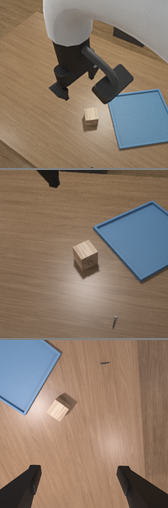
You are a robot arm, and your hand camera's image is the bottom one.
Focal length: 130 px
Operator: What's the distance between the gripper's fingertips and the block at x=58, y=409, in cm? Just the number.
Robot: 25.6
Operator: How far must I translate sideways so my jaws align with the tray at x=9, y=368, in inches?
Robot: left by 7.4
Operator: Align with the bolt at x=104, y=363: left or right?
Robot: right
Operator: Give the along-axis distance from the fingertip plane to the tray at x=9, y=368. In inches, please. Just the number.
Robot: 12.0
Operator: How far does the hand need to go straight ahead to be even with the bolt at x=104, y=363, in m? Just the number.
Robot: 0.290
